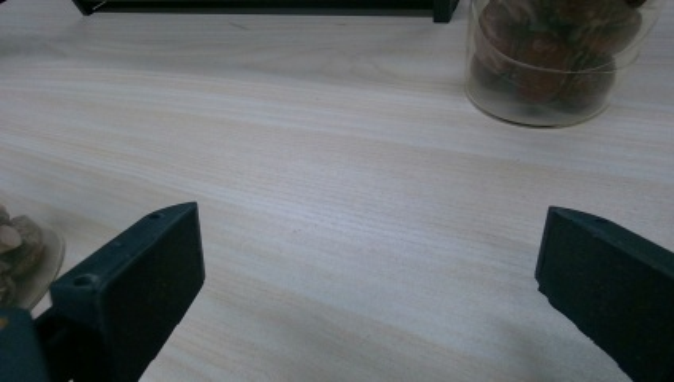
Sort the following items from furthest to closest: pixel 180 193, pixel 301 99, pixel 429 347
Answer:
pixel 301 99, pixel 180 193, pixel 429 347

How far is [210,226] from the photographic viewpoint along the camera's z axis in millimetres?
152

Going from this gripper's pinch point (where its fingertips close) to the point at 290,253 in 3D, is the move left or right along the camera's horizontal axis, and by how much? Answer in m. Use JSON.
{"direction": "left", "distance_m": 0.027}

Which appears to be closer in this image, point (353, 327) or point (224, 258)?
point (353, 327)

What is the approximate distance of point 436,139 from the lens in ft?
0.53

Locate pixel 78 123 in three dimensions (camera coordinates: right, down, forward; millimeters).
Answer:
(-175, -46, 232)

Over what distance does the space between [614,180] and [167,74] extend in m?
0.27

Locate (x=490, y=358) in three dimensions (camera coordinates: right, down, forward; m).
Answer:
(0.045, 0.049, 0.100)

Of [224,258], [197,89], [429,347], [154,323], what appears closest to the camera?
[154,323]

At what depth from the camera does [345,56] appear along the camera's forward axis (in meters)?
0.22

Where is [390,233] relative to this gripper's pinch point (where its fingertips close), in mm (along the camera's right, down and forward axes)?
(12, 10, 21)

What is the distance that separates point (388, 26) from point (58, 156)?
0.23 metres

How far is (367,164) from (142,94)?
7.06 inches

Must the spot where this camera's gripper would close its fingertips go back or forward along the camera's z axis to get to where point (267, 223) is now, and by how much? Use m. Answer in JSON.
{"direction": "forward", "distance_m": 0.035}

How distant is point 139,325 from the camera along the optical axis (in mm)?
61

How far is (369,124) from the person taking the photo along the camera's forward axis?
0.575 feet

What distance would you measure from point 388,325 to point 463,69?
0.15 meters

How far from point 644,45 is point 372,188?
0.16m

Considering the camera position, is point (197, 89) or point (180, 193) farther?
point (197, 89)

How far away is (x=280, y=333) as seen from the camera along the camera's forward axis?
116mm

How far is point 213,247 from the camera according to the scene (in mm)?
144

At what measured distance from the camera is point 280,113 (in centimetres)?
19.5

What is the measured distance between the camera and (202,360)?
0.379ft

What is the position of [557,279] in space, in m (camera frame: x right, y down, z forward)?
(0.052, 0.021, 0.081)

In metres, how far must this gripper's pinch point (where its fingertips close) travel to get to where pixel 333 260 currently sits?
0.03

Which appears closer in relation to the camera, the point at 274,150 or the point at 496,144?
the point at 496,144

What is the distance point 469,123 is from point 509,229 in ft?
0.20
